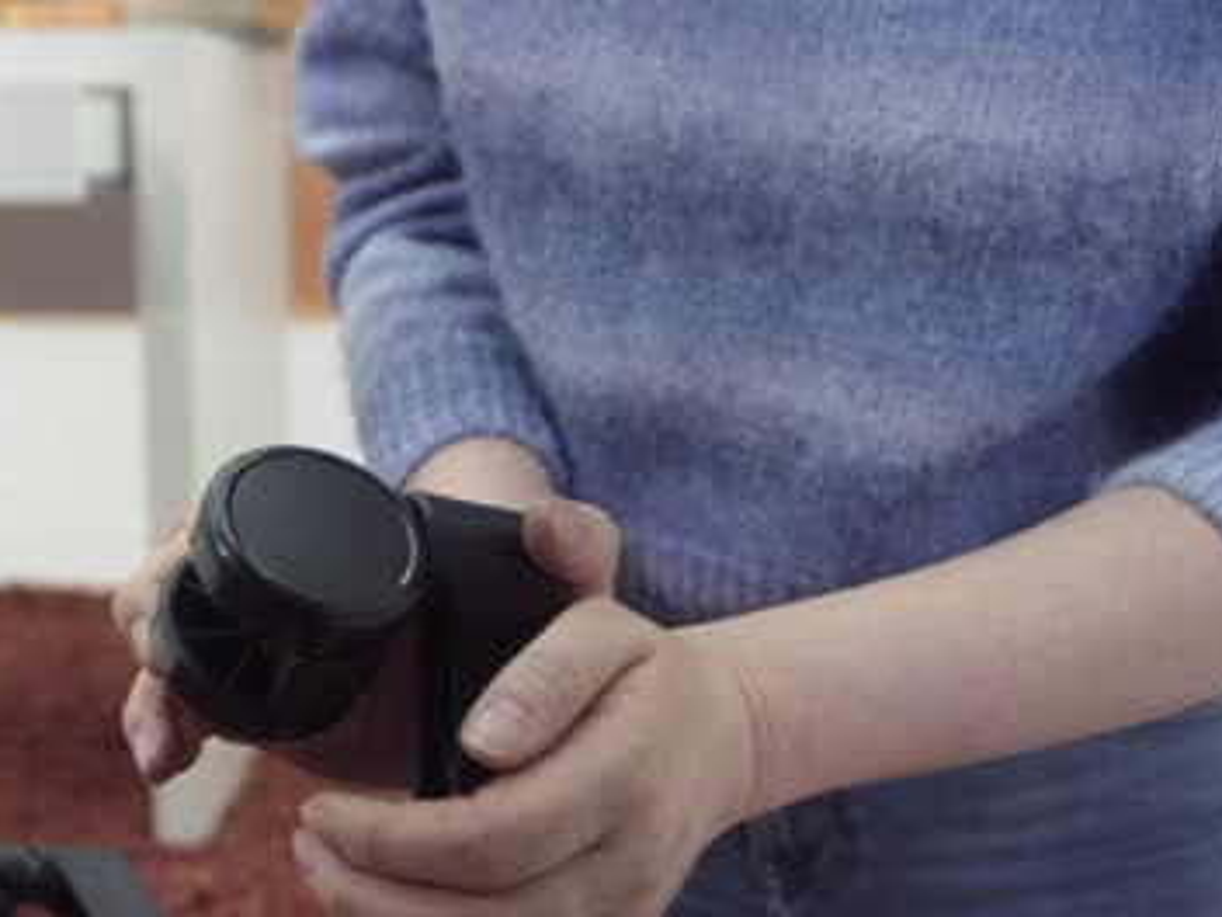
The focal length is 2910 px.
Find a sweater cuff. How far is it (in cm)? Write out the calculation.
Location: (446, 401)
Opposite edges: (352, 390), (546, 415)
Apparent size = sqrt((546 - 352)**2 + (415 - 390)**2) = 196 px
Real size ~ 7.5 cm
Distance = focal length * real size / apparent size = 2910 * 7.5 / 196 = 111.4 cm
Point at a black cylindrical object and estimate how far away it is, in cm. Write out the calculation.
Location: (341, 602)
Opposite edges: (164, 592), (557, 613)
Apparent size = sqrt((557 - 164)**2 + (613 - 592)**2) = 394 px
Real size ~ 10.9 cm
Distance = focal length * real size / apparent size = 2910 * 10.9 / 394 = 80.5 cm
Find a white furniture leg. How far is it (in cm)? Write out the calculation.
Location: (210, 307)
Opposite edges: (196, 842), (216, 43)
Apparent size = sqrt((216 - 196)**2 + (842 - 43)**2) = 799 px
Real size ~ 55.9 cm
Distance = focal length * real size / apparent size = 2910 * 55.9 / 799 = 203.6 cm
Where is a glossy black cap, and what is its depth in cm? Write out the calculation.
Location: (307, 550)
Opposite edges: (199, 512), (421, 592)
Apparent size = sqrt((421 - 199)**2 + (592 - 512)**2) = 236 px
Real size ~ 6.4 cm
Distance = focal length * real size / apparent size = 2910 * 6.4 / 236 = 78.9 cm
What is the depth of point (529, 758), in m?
0.782
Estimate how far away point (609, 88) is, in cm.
106.9
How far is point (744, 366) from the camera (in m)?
1.073
